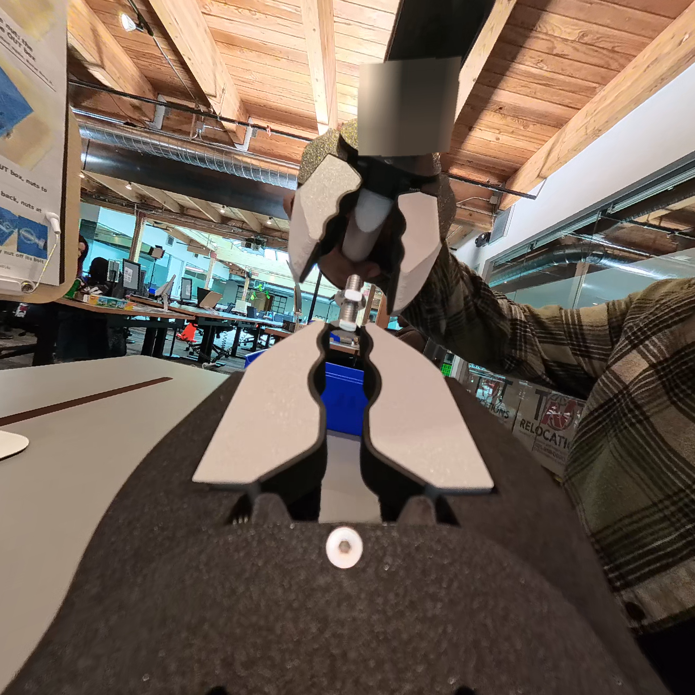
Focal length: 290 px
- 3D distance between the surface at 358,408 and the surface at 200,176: 497 centimetres
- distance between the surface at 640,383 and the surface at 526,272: 434 centimetres
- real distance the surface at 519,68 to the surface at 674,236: 258 centimetres
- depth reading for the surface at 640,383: 29 centimetres
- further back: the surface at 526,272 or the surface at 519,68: The surface at 526,272
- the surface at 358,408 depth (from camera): 55 centimetres
